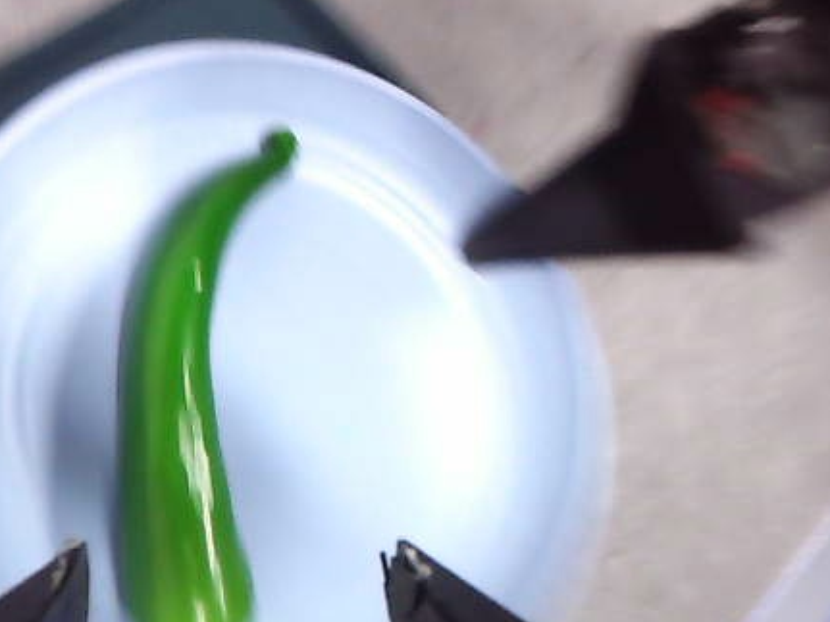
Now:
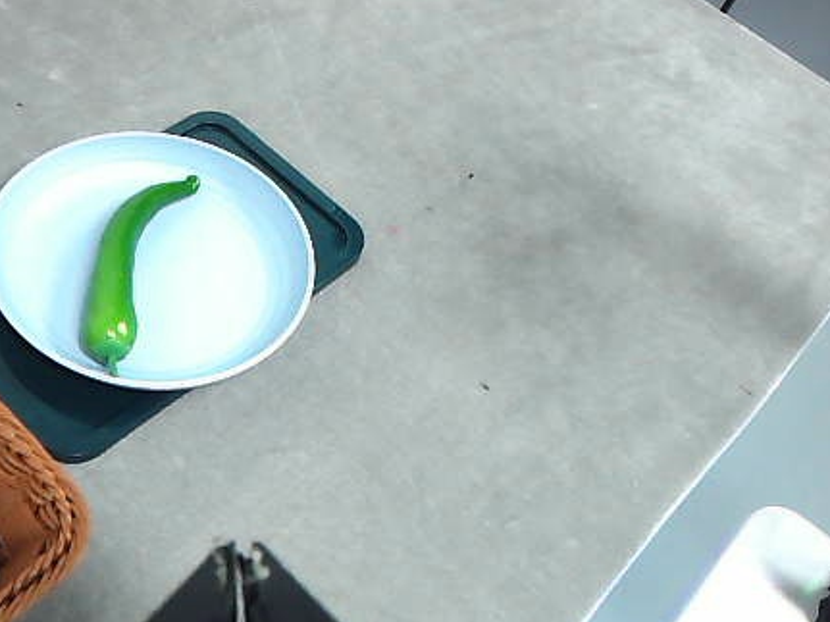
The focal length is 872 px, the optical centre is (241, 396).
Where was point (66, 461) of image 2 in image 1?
hidden
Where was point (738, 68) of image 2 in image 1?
out of view
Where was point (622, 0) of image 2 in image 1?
out of view
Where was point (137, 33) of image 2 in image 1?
out of view
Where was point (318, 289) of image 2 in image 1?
hidden
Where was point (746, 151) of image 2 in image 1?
out of view
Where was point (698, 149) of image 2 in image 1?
out of view
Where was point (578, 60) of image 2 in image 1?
out of view
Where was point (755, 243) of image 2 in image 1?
out of view
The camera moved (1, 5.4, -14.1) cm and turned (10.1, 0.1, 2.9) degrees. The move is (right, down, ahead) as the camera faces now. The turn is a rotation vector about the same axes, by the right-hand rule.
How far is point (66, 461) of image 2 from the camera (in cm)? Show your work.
In image 1: hidden, so can't triangulate
Estimated depth ≈ 47.7 cm
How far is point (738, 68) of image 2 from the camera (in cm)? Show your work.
In image 1: out of view, so can't triangulate
Estimated depth ≈ 77.5 cm
